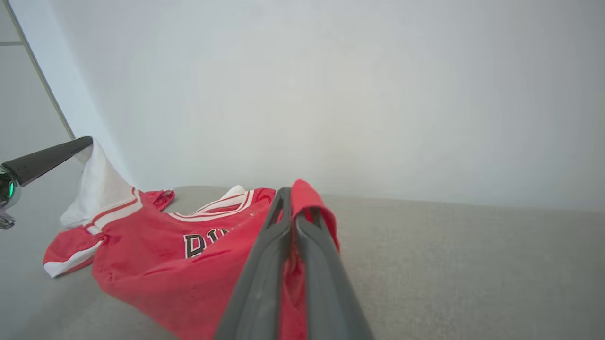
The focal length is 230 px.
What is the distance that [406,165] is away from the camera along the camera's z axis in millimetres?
509

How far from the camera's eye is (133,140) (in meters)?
0.944

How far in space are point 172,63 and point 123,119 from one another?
1.381ft

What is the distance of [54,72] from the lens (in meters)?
0.833

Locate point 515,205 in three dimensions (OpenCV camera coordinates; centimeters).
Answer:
(42.2, 3.4, 44.6)

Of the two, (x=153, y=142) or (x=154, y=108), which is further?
(x=153, y=142)

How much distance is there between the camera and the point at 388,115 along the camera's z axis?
483 millimetres

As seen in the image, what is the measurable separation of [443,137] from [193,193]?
0.565 meters

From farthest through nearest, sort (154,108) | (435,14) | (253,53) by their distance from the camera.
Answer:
(154,108) > (253,53) > (435,14)

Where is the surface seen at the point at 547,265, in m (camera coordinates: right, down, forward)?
(0.244, 0.078, 0.219)

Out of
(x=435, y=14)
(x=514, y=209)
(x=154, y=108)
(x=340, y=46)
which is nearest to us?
(x=514, y=209)

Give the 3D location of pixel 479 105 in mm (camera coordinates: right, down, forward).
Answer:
(318, -150, 407)

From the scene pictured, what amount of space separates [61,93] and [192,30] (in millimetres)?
709

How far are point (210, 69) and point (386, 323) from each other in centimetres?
70.3

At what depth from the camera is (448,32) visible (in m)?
0.385

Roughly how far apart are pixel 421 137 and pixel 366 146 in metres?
0.115

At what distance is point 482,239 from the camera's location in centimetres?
26.6

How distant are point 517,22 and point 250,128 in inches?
23.13

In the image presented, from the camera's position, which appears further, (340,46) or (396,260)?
(340,46)

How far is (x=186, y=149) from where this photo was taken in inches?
32.13

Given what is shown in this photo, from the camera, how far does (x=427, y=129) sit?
462 mm

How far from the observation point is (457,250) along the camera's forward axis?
0.257 m

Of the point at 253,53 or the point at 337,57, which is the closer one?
the point at 337,57
